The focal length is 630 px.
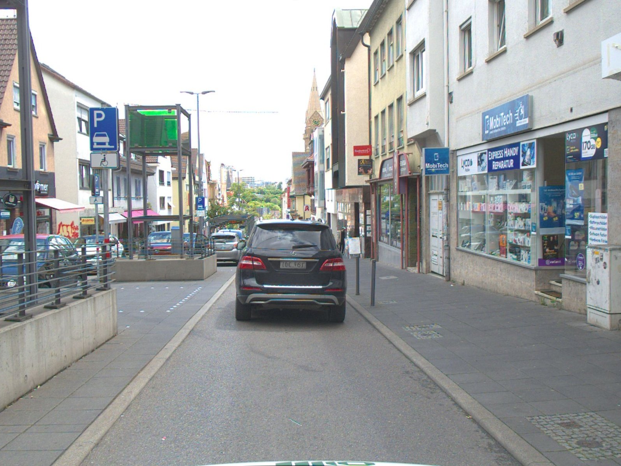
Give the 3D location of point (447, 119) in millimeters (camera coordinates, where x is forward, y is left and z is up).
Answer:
(16965, -3682, 2926)

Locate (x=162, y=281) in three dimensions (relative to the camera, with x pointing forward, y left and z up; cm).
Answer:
(1946, 464, -144)

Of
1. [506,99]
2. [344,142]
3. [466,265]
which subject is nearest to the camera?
[506,99]

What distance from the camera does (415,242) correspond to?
22.1 meters

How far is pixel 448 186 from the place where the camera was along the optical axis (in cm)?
1696

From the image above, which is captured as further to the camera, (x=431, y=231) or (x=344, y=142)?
(x=344, y=142)

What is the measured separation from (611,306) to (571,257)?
10.7 ft

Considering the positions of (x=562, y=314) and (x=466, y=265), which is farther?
(x=466, y=265)

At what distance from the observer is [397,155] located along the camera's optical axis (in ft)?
73.3

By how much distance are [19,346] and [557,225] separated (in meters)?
9.52

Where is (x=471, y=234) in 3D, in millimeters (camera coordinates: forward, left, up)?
(15981, -4065, -38)

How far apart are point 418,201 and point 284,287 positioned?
36.9ft

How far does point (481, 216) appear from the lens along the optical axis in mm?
15408

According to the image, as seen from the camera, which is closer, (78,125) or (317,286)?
(317,286)

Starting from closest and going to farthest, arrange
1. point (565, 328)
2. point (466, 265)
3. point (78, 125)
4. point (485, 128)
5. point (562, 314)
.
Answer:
point (565, 328)
point (562, 314)
point (485, 128)
point (466, 265)
point (78, 125)

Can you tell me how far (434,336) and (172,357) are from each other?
3.82 m

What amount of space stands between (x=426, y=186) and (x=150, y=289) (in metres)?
8.94

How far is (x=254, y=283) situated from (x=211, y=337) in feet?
4.24

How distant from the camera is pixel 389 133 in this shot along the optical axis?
25459 mm

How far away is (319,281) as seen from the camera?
33.3ft

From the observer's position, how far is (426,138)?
63.8ft

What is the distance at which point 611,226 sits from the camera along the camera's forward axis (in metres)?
9.29

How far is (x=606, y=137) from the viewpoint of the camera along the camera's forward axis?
936 cm
